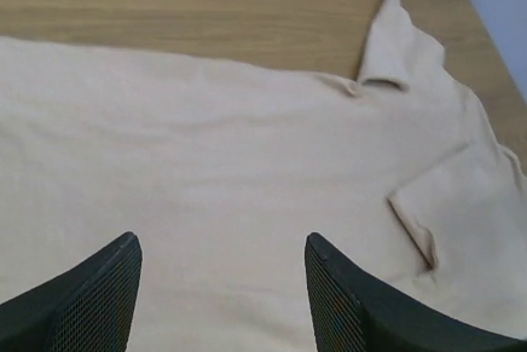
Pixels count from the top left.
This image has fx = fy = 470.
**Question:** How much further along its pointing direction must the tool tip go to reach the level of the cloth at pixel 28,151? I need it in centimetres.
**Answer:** 14.1cm

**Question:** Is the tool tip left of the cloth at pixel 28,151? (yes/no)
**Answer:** no

